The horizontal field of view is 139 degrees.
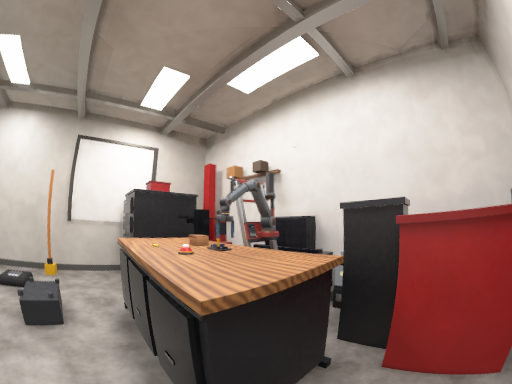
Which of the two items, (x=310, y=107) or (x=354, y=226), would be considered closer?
(x=354, y=226)

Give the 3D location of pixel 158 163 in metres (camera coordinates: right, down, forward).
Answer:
(-2.196, -0.642, 4.370)

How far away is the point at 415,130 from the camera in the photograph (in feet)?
6.22

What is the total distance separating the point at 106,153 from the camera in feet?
11.55

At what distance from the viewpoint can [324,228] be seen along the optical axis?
2726 mm

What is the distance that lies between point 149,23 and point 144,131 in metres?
2.91

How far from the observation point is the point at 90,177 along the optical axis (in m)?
3.26

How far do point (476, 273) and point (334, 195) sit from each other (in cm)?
206.9

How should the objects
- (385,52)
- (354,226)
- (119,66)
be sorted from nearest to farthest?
(354,226) → (385,52) → (119,66)

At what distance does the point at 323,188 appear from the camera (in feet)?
9.18

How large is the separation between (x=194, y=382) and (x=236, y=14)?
2904 mm

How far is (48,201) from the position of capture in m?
2.39

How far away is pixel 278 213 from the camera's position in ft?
10.98

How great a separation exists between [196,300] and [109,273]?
12.684 ft

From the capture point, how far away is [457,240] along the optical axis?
2.555 feet

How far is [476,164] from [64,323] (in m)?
4.49

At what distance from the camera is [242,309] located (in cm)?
71.4

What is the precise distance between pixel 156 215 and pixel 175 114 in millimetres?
2033

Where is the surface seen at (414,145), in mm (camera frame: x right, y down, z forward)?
(1828, -536, 1909)

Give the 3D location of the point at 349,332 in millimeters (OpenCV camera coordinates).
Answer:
(794, 1194, 1389)

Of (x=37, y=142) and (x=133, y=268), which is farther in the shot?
(x=37, y=142)

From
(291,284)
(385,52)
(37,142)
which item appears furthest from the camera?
(37,142)

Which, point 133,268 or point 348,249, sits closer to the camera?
point 133,268
